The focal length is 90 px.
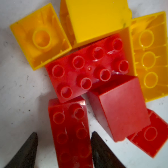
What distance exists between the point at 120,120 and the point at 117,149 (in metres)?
0.065

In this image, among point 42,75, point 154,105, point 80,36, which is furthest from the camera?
point 154,105

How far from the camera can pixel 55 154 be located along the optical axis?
0.320 ft

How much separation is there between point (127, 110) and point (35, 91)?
0.254 feet

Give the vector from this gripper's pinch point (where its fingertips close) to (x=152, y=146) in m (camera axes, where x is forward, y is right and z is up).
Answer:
(0.007, 0.080, -0.004)

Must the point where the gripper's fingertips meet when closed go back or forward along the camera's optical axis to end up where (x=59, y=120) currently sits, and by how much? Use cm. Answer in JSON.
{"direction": "back", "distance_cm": 2.1}

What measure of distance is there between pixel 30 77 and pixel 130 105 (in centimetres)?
8.5

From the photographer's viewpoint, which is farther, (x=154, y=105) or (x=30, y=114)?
(x=154, y=105)

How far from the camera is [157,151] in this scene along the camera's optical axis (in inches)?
3.97

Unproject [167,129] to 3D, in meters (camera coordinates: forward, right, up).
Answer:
(0.102, 0.072, -0.038)

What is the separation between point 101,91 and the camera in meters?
0.073

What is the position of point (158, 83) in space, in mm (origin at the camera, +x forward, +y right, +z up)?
(99, 64, 0)

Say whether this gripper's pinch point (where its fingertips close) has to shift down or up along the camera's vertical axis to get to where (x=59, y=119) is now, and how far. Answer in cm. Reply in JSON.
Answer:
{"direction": "up", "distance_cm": 2.3}

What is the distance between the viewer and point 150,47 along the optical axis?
0.307ft

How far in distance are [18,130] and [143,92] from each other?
0.121 metres

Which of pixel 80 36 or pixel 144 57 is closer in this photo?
pixel 80 36

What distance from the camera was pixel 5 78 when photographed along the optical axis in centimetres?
7.2

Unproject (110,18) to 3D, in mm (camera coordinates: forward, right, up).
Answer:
(65, 16, 39)

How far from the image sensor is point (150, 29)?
0.300 ft

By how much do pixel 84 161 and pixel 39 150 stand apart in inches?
1.81

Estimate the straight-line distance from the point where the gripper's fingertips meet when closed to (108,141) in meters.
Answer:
0.053

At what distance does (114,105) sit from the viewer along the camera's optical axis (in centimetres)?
7.3

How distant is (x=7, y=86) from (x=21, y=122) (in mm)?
36

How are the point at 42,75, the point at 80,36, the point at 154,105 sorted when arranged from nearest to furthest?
1. the point at 80,36
2. the point at 42,75
3. the point at 154,105

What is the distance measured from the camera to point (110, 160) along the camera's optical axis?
6.8 centimetres

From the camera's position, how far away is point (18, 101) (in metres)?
0.079

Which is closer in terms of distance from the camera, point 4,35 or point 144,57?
point 4,35
